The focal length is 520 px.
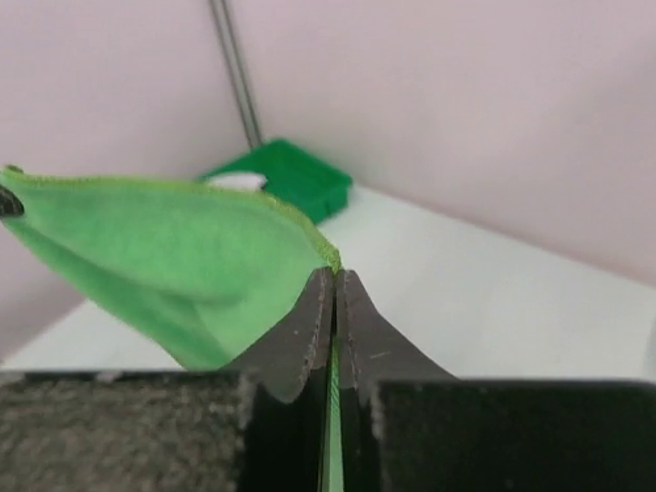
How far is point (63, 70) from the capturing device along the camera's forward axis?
79.9 centimetres

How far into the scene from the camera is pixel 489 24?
0.652 metres

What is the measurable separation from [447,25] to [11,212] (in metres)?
0.598

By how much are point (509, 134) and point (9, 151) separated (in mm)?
745

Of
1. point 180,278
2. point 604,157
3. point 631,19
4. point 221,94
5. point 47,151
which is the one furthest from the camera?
point 221,94

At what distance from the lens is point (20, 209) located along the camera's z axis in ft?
0.935

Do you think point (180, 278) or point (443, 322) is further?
point (443, 322)

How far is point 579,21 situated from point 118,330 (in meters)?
0.777

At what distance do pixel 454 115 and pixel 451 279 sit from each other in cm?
25.0

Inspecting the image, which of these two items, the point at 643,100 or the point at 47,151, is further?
the point at 47,151

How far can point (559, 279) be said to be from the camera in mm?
762

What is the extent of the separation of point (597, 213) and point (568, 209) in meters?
0.039

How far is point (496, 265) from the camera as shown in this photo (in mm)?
804

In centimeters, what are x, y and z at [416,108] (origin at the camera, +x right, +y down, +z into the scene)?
(13.9, -21.7, 80.7)

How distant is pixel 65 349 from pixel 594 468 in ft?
2.975

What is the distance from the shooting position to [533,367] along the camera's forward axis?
0.655 m

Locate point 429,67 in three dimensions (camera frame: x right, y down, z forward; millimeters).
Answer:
(148, -261, 748)

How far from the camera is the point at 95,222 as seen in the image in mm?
254

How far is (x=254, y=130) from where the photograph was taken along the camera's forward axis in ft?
3.654

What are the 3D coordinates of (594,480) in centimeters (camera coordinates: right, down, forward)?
(1.6, 1.4, 3.0)

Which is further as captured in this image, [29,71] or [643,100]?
[29,71]

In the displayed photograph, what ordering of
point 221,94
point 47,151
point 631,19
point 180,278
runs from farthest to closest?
point 221,94 > point 47,151 > point 631,19 > point 180,278

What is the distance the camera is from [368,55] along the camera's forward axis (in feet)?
2.639
